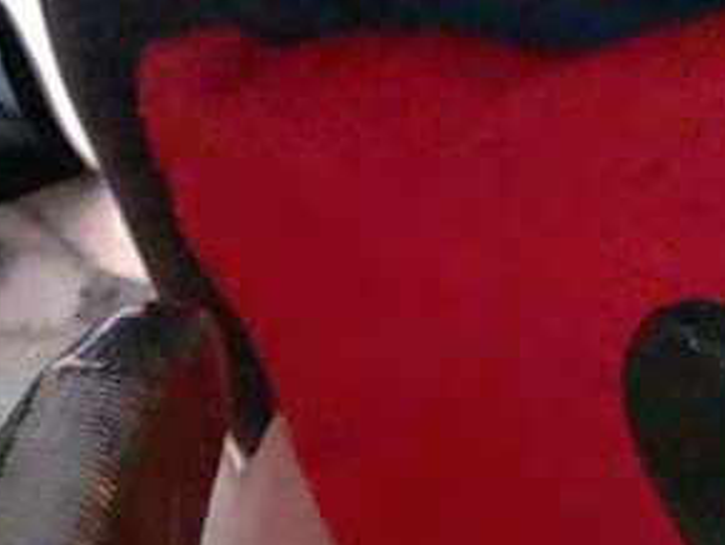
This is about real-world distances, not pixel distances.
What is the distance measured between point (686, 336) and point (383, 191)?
9.8 centimetres

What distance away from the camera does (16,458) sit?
6.8cm

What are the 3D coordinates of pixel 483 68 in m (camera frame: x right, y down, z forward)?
(0.023, -0.038, 0.190)

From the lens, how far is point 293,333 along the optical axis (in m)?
0.200

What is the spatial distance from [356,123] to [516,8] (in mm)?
43

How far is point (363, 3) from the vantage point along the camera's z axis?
211mm

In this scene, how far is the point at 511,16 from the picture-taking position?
20.6 centimetres

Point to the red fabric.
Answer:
(563, 428)

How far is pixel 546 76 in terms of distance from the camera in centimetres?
18.0

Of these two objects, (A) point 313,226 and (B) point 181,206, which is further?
(B) point 181,206

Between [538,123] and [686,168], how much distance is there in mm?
27

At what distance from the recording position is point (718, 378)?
8.5cm

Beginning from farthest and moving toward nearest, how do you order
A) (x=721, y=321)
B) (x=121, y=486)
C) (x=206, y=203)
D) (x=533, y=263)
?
1. (x=206, y=203)
2. (x=533, y=263)
3. (x=721, y=321)
4. (x=121, y=486)

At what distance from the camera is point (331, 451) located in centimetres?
19.6

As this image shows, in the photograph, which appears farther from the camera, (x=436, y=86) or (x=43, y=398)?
(x=436, y=86)

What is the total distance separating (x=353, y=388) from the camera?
0.190 m

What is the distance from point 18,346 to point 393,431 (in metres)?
0.650

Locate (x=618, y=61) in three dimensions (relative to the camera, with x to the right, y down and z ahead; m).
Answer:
(0.045, -0.037, 0.175)
